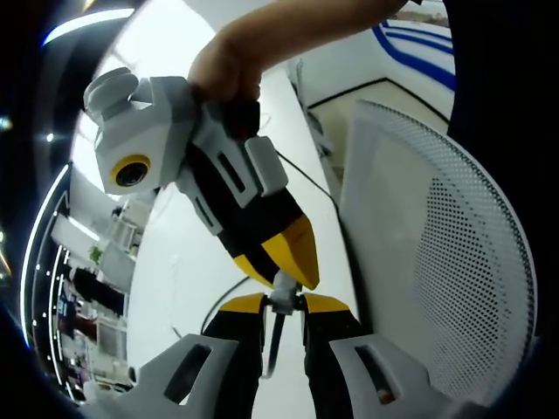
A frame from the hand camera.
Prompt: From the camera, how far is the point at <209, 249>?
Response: about 517 mm

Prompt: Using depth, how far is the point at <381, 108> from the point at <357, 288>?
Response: about 267 mm

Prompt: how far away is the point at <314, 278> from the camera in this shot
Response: about 106 mm

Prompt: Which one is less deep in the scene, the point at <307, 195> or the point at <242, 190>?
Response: the point at <242, 190>

